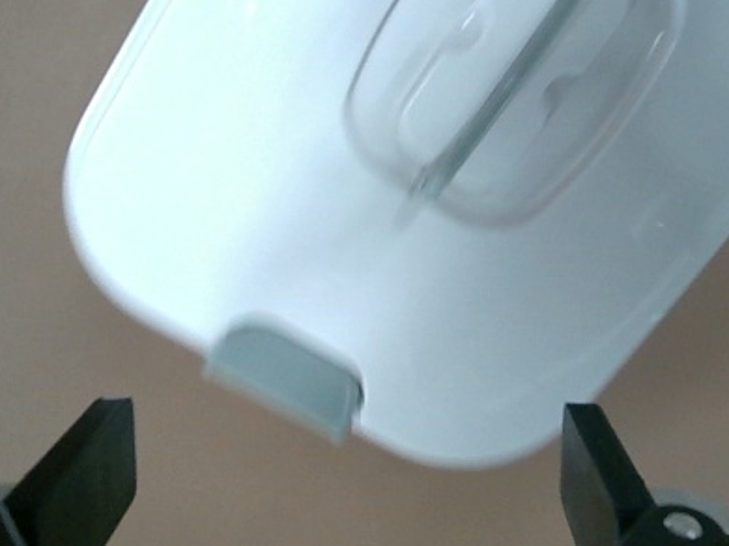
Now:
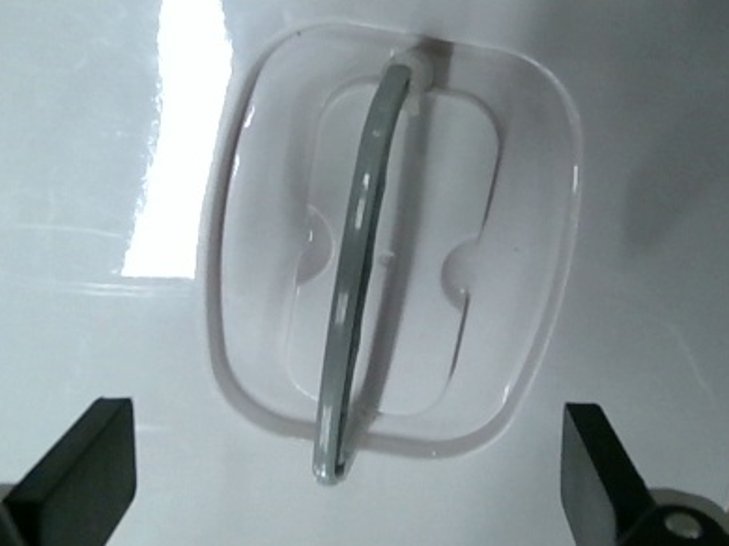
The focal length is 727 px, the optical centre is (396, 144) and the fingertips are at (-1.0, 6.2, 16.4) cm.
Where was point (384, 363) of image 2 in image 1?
[477, 140]
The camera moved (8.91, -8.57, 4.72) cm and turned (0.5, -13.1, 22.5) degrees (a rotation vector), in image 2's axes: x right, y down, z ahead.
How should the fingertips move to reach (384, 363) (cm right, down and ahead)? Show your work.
Same point in image 1: (477, 140)
Lens distortion: small
With the camera's turn undone = (477, 140) rotated by (-0.5, 13.1, -22.5) degrees = (641, 80)
Parallax in y = 80 - 363 = -283 px
Pixels from centre = 80 - 144 = -64 px
Depth = (focal length * move down - pixels from centre * move ahead) / parallax = (727 * (-8.57) - (-64) * 4.72) / (-283) = (-6230.39 - (-302.08)) / (-283) = -5928.31 / (-283) = 20.9 cm
Right of the camera = (x - centre x) * depth / focal length = (384 - 396) * 20.9 / 727 = -0.3 cm
Down from the camera = (y - centre y) * depth / focal length = (363 - 144) * 20.9 / 727 = 6.3 cm
From the fingertips = (right, down, depth) - fingertips = (-0.3, 6.3, 20.9) - (-1.0, 6.2, 16.4) = (0.7, 0.1, 4.5) cm
Between the fingers? no
